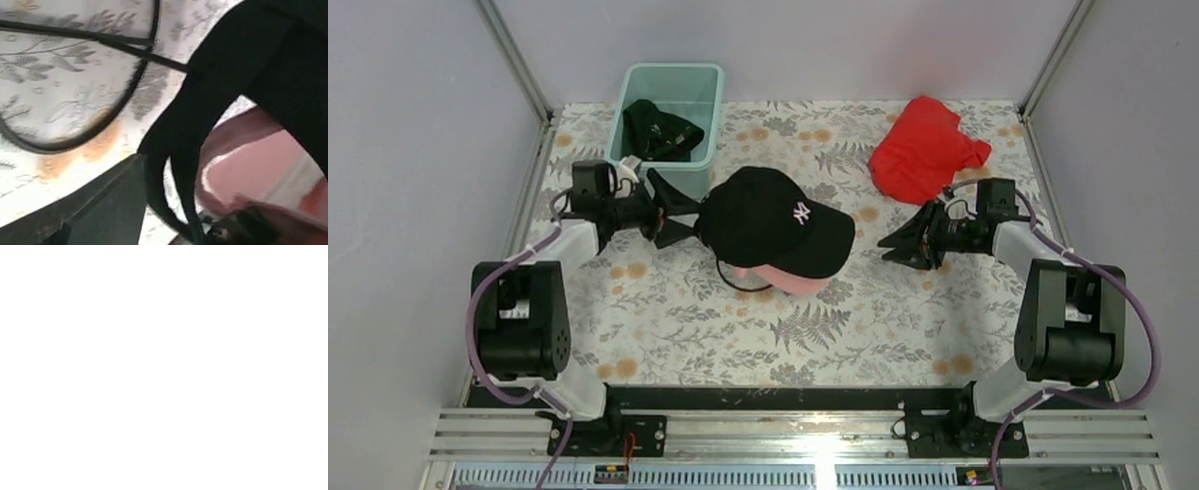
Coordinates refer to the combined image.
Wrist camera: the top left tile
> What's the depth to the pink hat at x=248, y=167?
About 7.7 inches.
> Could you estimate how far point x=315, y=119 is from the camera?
About 6.5 inches.
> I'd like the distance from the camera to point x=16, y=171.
About 10.7 inches.
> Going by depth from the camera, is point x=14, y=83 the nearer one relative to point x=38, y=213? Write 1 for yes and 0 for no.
0
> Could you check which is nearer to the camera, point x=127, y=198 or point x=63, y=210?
Point x=63, y=210.
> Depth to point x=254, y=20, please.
About 6.9 inches.
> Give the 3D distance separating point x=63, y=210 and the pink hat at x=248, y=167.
About 4.4 inches.
